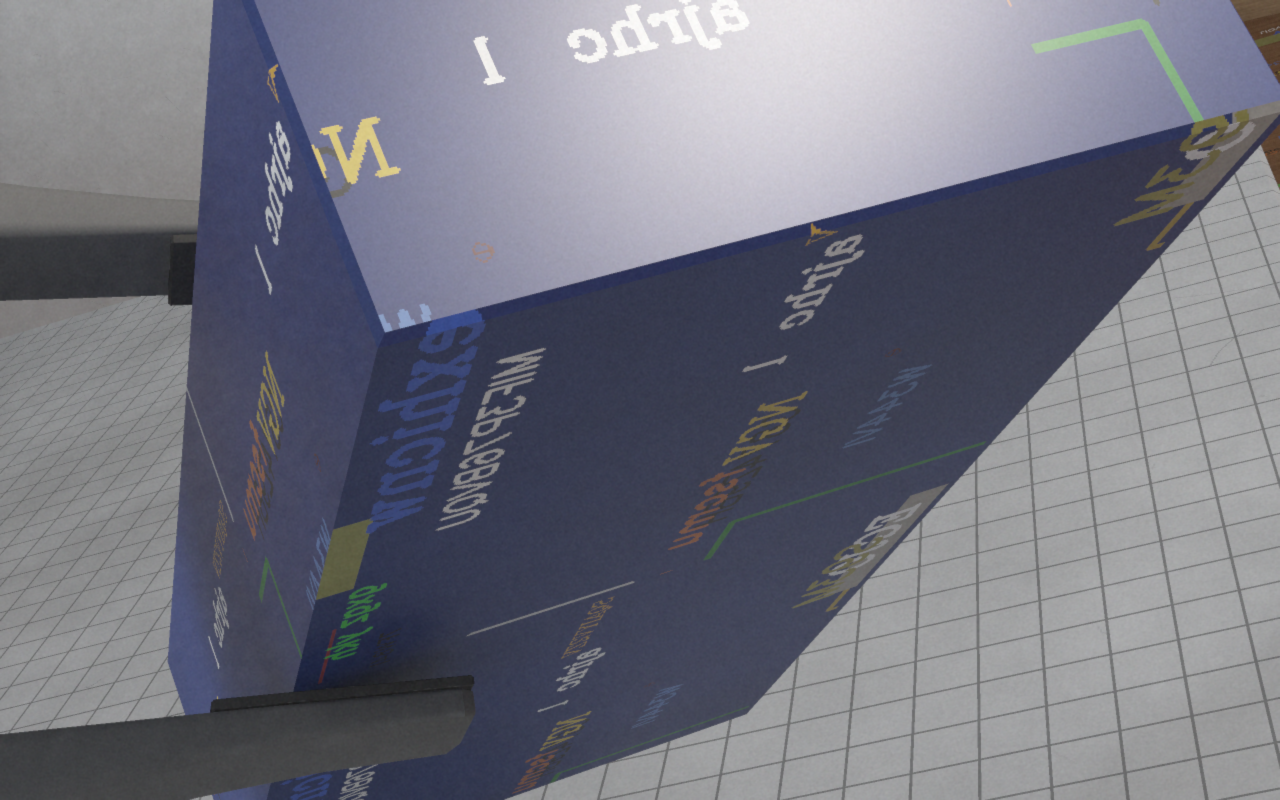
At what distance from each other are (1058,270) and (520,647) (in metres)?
0.088

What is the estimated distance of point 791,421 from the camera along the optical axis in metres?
0.218

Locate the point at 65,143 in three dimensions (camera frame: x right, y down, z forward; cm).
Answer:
(-29.2, -13.1, 104.6)

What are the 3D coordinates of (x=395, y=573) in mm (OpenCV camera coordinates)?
(-25, 18, 212)

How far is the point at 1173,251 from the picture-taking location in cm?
56.8

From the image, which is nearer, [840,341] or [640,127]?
[640,127]

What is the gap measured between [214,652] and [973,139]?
149mm

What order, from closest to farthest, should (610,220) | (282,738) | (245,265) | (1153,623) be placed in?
(610,220) < (245,265) < (282,738) < (1153,623)

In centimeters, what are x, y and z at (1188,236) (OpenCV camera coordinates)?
(15.3, -4.6, 57.4)

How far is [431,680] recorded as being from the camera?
0.787 feet

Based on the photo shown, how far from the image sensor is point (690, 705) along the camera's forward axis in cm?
33.2

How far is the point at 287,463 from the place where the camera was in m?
0.204

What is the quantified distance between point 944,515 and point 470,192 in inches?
12.66

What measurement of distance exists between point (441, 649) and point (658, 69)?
0.093 meters

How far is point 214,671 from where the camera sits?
11.46 inches

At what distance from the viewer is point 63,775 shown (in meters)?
0.225

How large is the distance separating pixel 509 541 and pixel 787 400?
3.3 cm

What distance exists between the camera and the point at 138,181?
3.441 ft

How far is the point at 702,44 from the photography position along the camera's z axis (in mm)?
179

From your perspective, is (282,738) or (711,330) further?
(282,738)

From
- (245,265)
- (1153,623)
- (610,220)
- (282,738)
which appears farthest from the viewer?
(1153,623)

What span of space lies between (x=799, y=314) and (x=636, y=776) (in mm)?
244
